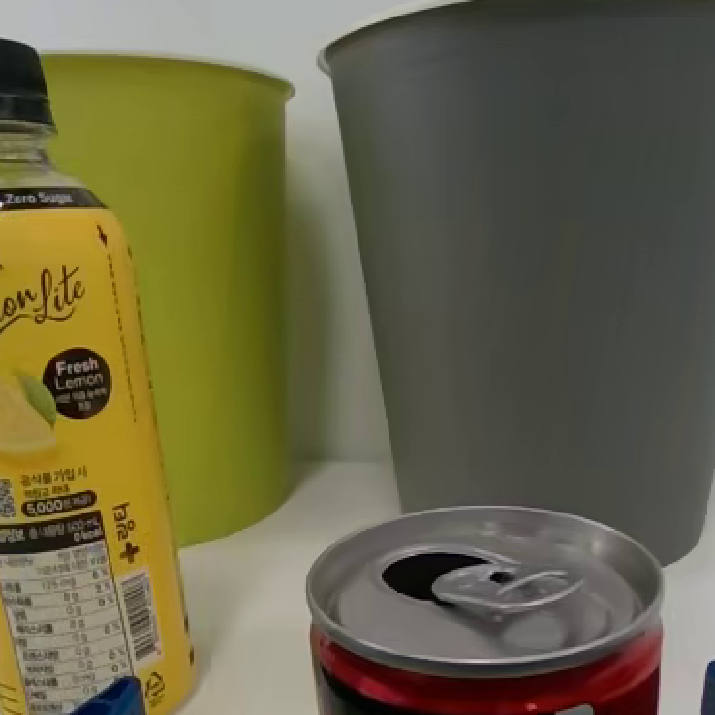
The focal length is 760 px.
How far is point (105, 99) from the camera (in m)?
0.31
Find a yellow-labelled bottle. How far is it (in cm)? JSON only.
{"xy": [61, 431], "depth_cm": 21.2}
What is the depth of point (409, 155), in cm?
29.2
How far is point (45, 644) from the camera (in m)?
0.23
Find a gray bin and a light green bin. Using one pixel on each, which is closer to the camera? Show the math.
Gray bin: at (553, 256), depth ≈ 28.6 cm
Light green bin: at (186, 276), depth ≈ 35.2 cm
Depths: 28.6 < 35.2
Closer to the camera: gray bin
